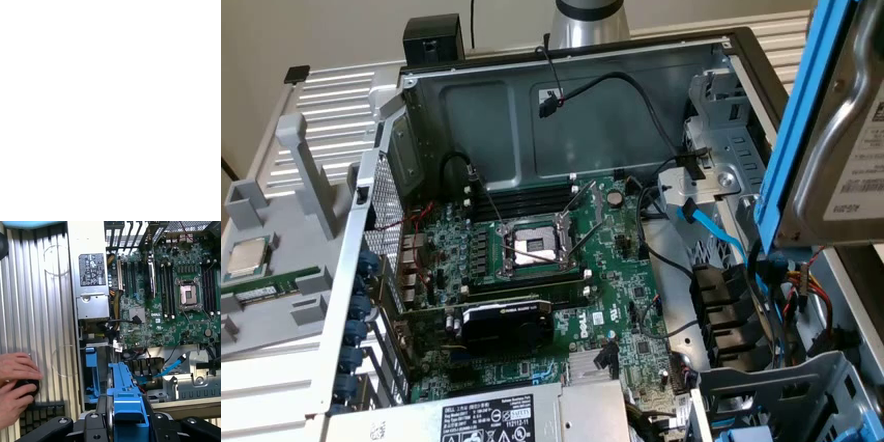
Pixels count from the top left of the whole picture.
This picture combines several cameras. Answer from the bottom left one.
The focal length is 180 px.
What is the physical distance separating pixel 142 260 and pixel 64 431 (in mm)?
508

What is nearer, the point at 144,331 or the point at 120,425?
the point at 120,425

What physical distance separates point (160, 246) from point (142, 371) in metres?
0.354

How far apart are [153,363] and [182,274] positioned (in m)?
0.276

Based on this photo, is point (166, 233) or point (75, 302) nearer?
point (75, 302)

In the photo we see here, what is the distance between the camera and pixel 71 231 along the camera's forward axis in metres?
0.358

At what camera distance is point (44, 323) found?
0.523 meters

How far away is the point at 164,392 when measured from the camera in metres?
0.439

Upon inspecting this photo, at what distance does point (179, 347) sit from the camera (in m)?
0.537

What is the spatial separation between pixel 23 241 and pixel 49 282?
0.466ft

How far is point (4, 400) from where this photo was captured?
416mm

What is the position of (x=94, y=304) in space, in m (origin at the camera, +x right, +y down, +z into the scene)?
(-0.032, -0.054, 0.362)

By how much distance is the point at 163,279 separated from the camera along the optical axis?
0.510 meters

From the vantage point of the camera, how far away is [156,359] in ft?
1.455

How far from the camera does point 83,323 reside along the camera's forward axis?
15.66 inches

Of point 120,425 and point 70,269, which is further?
point 70,269

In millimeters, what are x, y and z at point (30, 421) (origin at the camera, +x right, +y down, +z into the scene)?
(-219, 244, 484)
